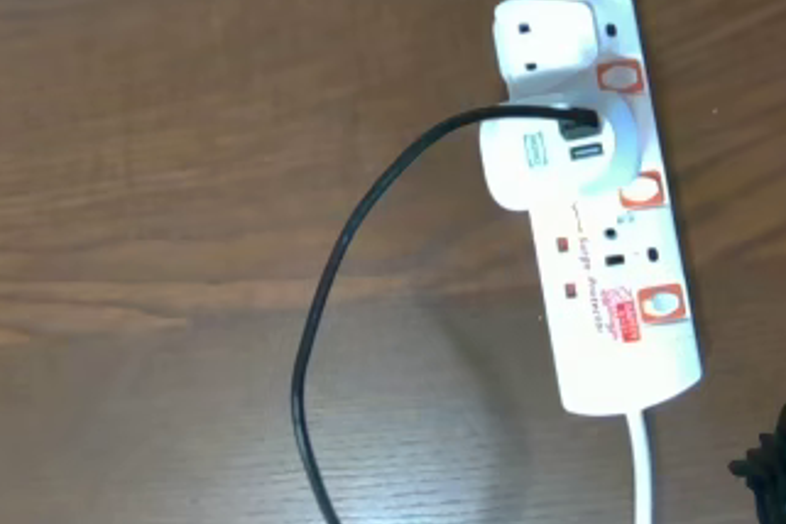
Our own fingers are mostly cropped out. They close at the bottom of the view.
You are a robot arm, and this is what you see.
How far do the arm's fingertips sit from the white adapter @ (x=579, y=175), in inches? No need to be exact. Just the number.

11

